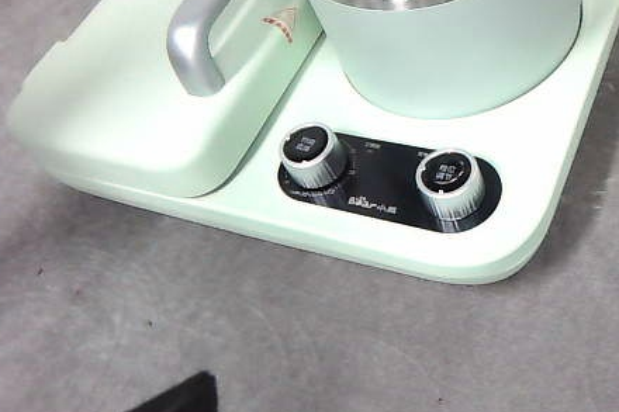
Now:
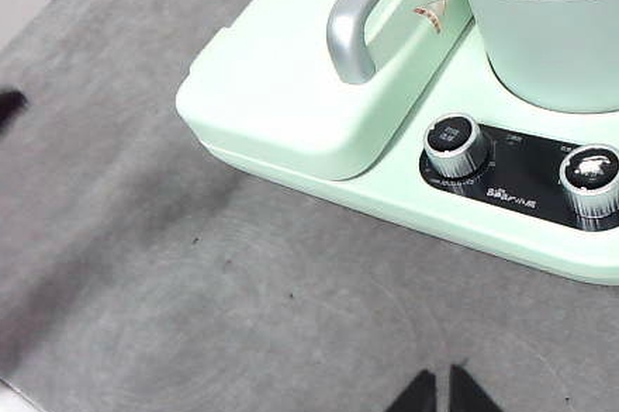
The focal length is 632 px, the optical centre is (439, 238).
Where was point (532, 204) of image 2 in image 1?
[393, 210]
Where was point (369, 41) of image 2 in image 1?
[215, 52]
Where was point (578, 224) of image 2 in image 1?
[439, 227]
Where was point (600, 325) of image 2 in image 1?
[467, 324]
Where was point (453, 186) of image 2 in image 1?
[314, 196]
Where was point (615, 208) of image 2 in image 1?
[471, 210]
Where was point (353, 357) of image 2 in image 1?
[221, 382]
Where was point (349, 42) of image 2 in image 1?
[192, 54]
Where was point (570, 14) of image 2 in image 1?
[414, 25]
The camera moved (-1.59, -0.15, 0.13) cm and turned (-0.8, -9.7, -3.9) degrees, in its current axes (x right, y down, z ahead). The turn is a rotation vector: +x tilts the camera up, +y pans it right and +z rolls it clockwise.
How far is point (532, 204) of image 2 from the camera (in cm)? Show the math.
In image 1: (393, 210)
Lens distortion: small
With the camera's turn undone = (393, 210) rotated by (0.8, 9.7, 3.9) degrees = (503, 202)
Parallax in x = 503 - 532 = -29 px
Pixels from centre = 503 - 439 = 64 px
Depth = (focal length * move right - pixels from centre * move ahead) / parallax = (632 * (-1.59) - 64 * 0.13) / (-29) = (-1004.88 - 8.32) / (-29) = -1013.2 / (-29) = 34.9 cm
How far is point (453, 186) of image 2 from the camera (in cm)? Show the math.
In image 1: (314, 196)
Lens distortion: small
With the camera's turn undone = (314, 196) rotated by (0.8, 9.7, 3.9) degrees = (426, 183)
Parallax in x = 426 - 453 = -27 px
Pixels from centre = 426 - 439 = -13 px
Depth = (focal length * move right - pixels from centre * move ahead) / parallax = (632 * (-1.59) - (-13) * 0.13) / (-27) = (-1004.88 - (-1.69)) / (-27) = -1003.19 / (-27) = 37.2 cm
